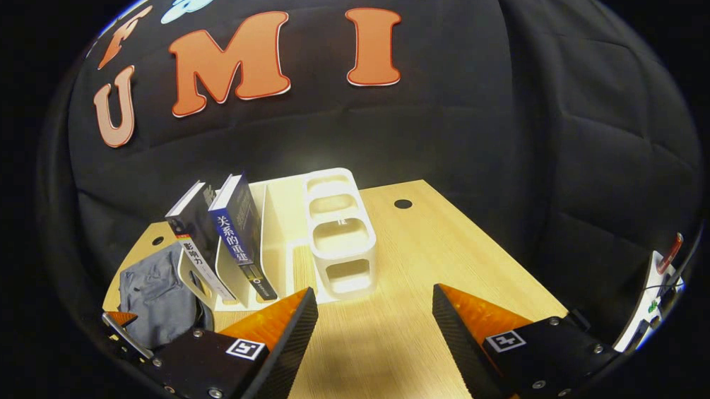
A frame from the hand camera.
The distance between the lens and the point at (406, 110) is 625 mm.
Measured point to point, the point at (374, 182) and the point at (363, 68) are 420 mm apart.
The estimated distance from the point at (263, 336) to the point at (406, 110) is 691 mm.
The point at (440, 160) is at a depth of 762 mm.
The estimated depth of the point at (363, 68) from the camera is 518 mm.
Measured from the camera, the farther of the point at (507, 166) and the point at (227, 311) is the point at (507, 166).
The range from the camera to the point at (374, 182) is 767 mm.
